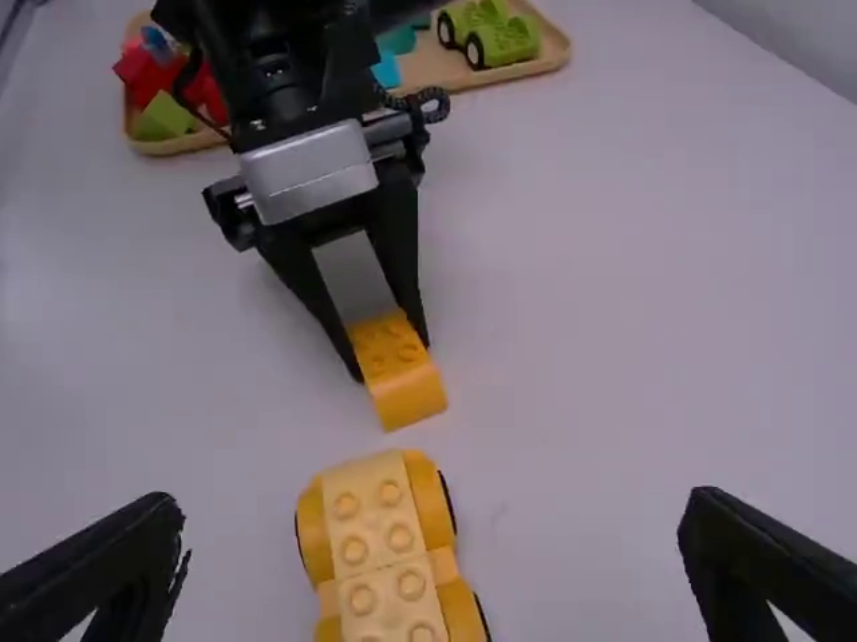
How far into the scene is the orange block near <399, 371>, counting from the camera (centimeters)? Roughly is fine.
Depth: 24 centimeters.
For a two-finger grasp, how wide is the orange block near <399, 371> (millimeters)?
Looks like 31 millimeters.
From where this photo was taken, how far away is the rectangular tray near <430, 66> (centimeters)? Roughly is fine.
46 centimeters.
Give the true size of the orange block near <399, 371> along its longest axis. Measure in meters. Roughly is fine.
I make the orange block near <399, 371> about 0.05 meters.
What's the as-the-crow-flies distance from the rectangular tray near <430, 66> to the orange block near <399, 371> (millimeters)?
About 329 millimeters apart.
